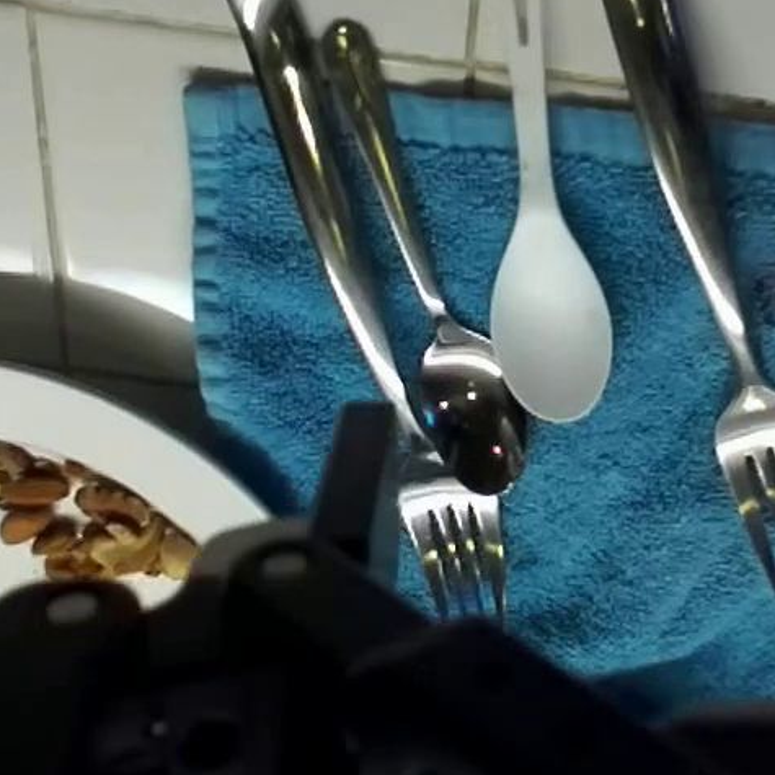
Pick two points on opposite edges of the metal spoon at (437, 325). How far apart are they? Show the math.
Physical size ~ 12.6 cm
Edge pixels: (321, 44), (504, 488)
Size in the image = sqrt((504 - 321)**2 + (488 - 44)**2) = 480 px
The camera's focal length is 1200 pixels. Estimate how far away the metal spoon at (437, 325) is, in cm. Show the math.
Depth = focal length * physical size / size in the image = 1200 * 12.6 / 480 = 31.5 cm
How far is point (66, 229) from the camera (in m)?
0.326
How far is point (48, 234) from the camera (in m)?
0.327
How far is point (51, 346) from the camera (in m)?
0.347
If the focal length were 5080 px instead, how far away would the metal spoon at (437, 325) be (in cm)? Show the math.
Depth = focal length * physical size / size in the image = 5080 * 12.6 / 480 = 133.3 cm
